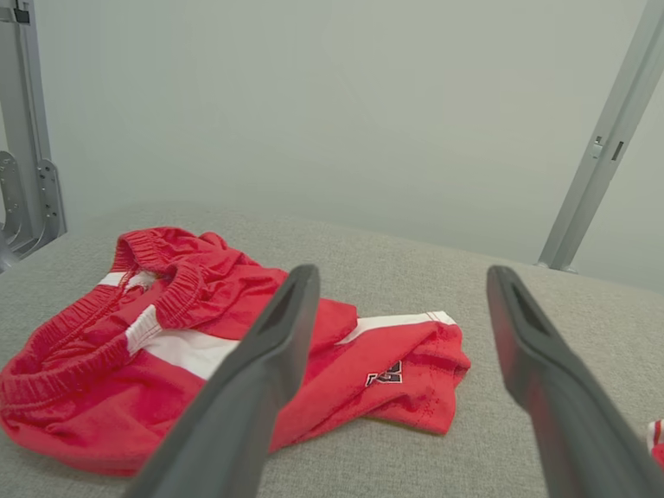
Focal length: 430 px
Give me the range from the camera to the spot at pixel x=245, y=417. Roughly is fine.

Roughly 0.07 m

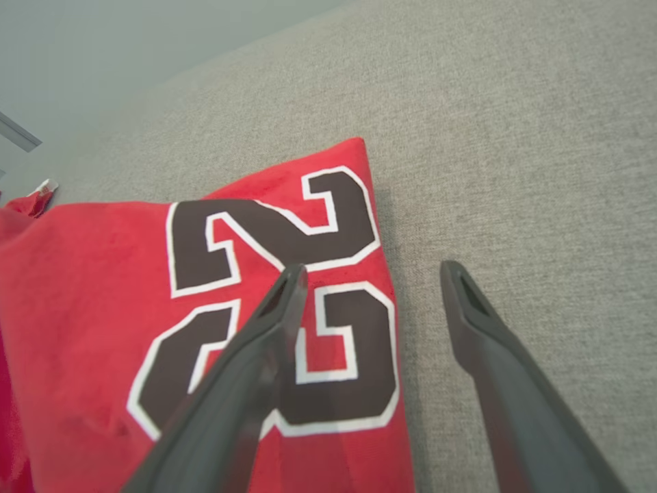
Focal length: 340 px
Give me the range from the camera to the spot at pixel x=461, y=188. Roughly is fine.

Roughly 0.15 m

